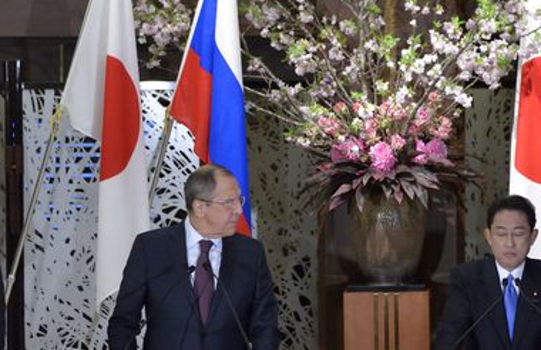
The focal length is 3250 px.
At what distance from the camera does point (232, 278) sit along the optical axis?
10.4 meters

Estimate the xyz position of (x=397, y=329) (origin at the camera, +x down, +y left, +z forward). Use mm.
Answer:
(656, -541, 13786)

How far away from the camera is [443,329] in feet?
34.4

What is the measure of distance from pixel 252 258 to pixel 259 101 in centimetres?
557

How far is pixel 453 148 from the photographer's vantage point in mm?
14574

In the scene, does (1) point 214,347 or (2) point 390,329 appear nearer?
(1) point 214,347

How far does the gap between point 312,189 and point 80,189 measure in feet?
3.97

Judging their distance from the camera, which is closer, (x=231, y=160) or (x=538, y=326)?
(x=538, y=326)

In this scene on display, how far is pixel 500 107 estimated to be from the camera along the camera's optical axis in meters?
15.5

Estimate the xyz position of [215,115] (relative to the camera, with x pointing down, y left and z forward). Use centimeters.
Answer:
(-25, 24, 1401)

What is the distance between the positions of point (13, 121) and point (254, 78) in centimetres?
132

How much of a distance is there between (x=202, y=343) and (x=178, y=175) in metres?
5.32

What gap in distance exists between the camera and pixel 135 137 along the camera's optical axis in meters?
14.4

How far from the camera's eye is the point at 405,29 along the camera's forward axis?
14785 mm

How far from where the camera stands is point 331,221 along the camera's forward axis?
1455cm

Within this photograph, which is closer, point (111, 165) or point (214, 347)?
point (214, 347)

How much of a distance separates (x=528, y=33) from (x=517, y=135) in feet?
1.59

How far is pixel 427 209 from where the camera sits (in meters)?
14.6

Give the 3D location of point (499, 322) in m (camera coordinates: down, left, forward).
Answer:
(0.48, -0.74, 10.48)

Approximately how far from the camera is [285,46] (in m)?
15.5

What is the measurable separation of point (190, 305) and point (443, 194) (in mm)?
4366
